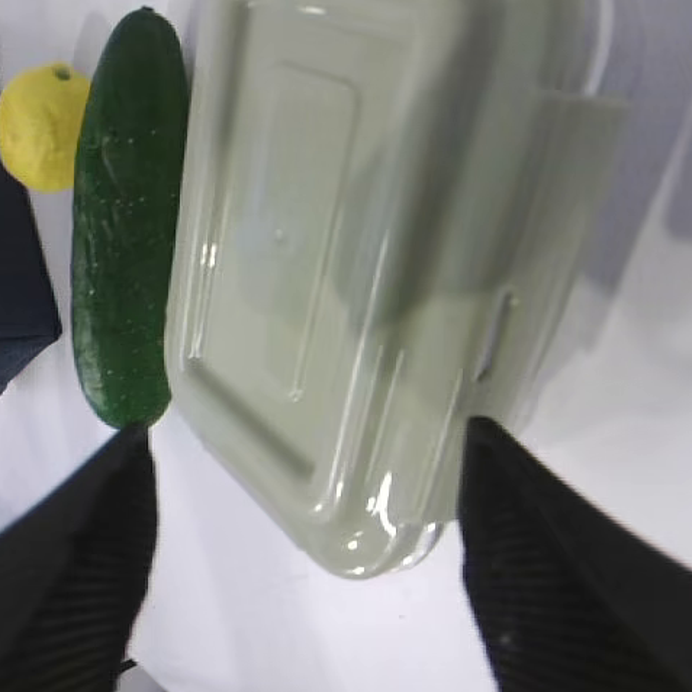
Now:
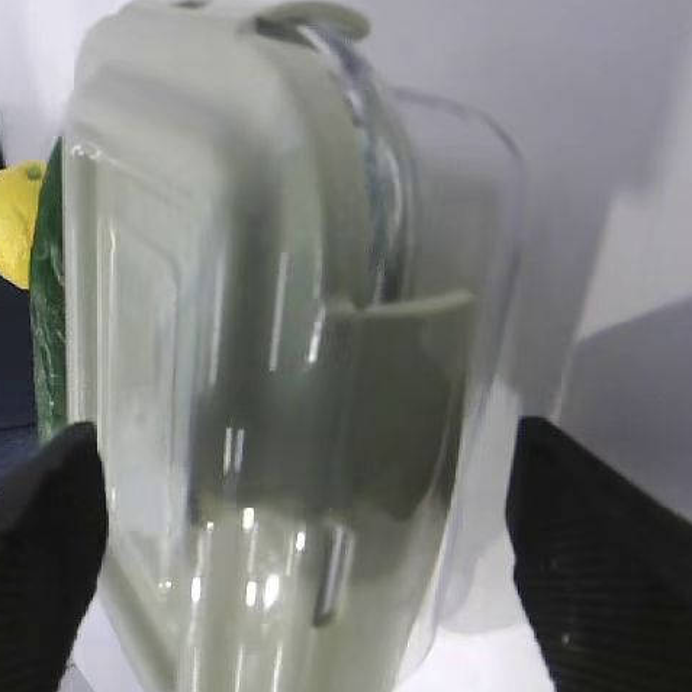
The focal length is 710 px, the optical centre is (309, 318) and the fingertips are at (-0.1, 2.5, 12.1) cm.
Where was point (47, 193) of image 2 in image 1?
[102, 82]
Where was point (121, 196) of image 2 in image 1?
[286, 37]
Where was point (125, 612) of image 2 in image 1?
[242, 429]
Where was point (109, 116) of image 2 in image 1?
out of view
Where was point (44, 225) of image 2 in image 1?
[96, 114]
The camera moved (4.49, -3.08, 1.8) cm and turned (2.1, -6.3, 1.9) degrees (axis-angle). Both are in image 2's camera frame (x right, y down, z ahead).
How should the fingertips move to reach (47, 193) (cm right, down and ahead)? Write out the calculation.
Match in image 1: (102, 82)
Lens distortion: small
Corrected for the turn = (102, 82) rotated by (-2.1, 6.3, -1.9) degrees = (179, 122)
Shift in x = 179 - 47 = 132 px
Pixels from centre = 179 - 309 = -130 px
Depth = (focal length * move right - pixels from centre * move ahead) / shift = (710 * 4.49 - (-130) * 1.8) / 132 = (3187.9 - (-234)) / 132 = 3421.9 / 132 = 25.9 cm
Right of the camera = (x - centre x) * depth / focal length = (47 - 309) * 25.9 / 710 = -9.6 cm
Down from the camera = (y - centre y) * depth / focal length = (193 - 318) * 25.9 / 710 = -4.6 cm
From the fingertips = (right, down, depth) - fingertips = (-9.6, -4.6, 25.9) - (-0.1, 2.5, 12.1) = (-9.5, -7.1, 13.8) cm
If I closed now, would that point be between the fingertips? no
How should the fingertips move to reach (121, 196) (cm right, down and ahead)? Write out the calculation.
Match in image 1: (286, 37)
Lens distortion: small
Corrected for the turn = (286, 37) rotated by (-2.1, 6.3, -1.9) degrees = (355, 66)
Shift in x = 355 - 121 = 234 px
Pixels from centre = 355 - 309 = 46 px
Depth = (focal length * move right - pixels from centre * move ahead) / shift = (710 * 4.49 - 46 * 1.8) / 234 = (3187.9 - 82.8) / 234 = 3105.1 / 234 = 13.3 cm
Right of the camera = (x - centre x) * depth / focal length = (121 - 309) * 13.3 / 710 = -3.5 cm
Down from the camera = (y - centre y) * depth / focal length = (196 - 318) * 13.3 / 710 = -2.3 cm
From the fingertips = (right, down, depth) - fingertips = (-3.5, -2.3, 13.3) - (-0.1, 2.5, 12.1) = (-3.4, -4.8, 1.2) cm
If I closed now, would that point be between the fingertips? no
